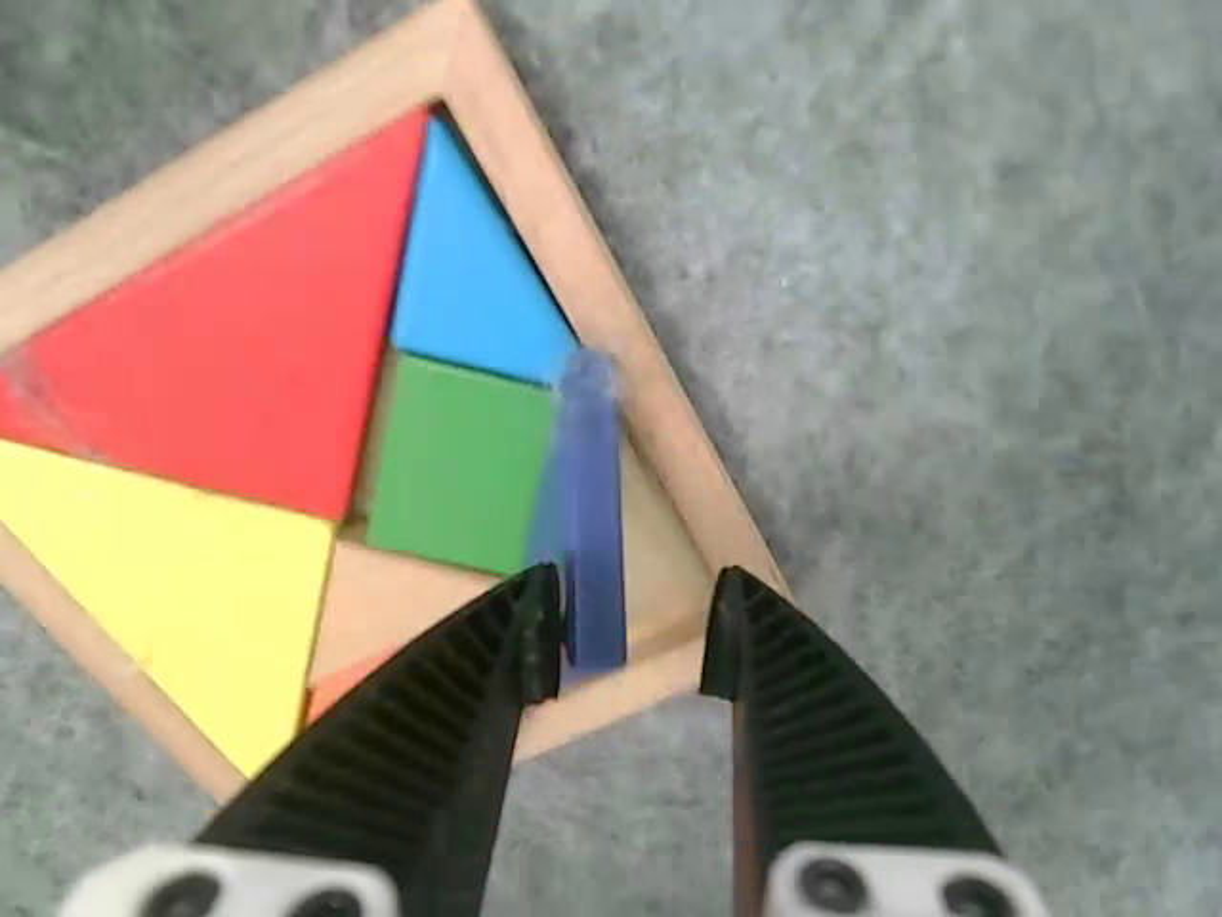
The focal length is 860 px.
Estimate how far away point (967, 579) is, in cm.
17.2
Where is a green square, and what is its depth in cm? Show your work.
Position in the image: (468, 434)
Opposite edges: (383, 450), (539, 481)
Size in pixels = sqrt((539 - 383)^2 + (481 - 450)^2) = 159 px
True size ≈ 2.6 cm
Distance = focal length * true size / size in pixels = 860 * 2.6 / 159 = 14.1 cm
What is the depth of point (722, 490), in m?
0.151
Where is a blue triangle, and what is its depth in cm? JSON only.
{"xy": [478, 306], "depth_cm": 13.5}
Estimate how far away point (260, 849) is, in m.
0.078
